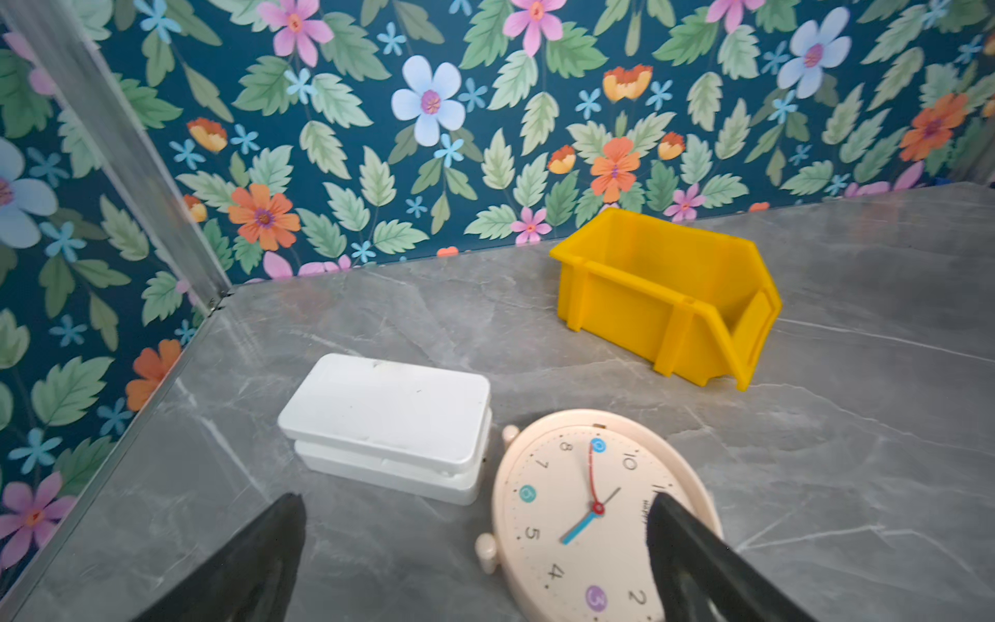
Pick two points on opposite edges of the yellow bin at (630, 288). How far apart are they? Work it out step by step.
Real size ~ 13.7 cm
Edge pixels: (645, 358), (680, 226)
Apparent size = sqrt((680 - 645)**2 + (358 - 226)**2) = 137 px
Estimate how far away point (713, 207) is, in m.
0.564
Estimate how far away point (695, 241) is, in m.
0.351
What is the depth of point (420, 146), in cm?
46.7
